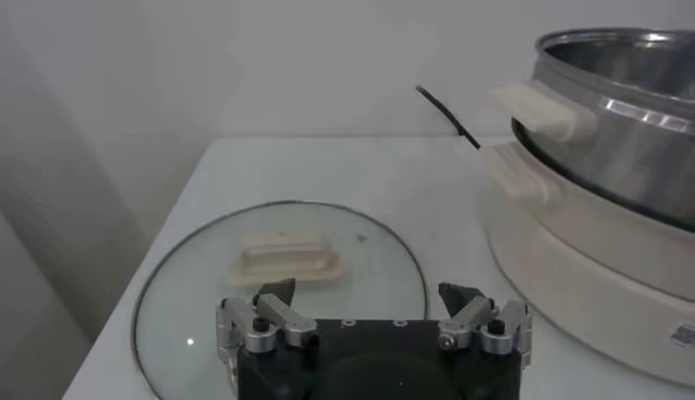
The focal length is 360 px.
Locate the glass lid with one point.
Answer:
[197, 299]

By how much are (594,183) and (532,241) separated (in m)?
0.086

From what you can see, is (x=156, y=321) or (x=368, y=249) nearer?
(x=156, y=321)

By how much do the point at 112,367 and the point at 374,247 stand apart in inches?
10.57

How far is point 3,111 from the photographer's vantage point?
22.45 inches

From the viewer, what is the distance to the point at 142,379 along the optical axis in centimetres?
27.9

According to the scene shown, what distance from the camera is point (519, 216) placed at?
13.61 inches

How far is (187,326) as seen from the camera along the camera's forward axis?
317 millimetres

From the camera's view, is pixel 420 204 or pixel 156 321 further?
pixel 420 204

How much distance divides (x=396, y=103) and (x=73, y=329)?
0.726 metres

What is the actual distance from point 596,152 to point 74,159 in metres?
0.763

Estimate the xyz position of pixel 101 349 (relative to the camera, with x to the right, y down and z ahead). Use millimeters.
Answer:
(-211, 126, 301)

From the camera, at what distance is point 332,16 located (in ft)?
1.746

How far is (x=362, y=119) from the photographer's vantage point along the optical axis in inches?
24.84

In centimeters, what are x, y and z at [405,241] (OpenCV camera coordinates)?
(6.8, 4.8, 43.2)

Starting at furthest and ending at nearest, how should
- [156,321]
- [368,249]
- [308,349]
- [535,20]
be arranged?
1. [535,20]
2. [368,249]
3. [156,321]
4. [308,349]

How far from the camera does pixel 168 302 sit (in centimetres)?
33.6

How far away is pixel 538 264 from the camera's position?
332mm
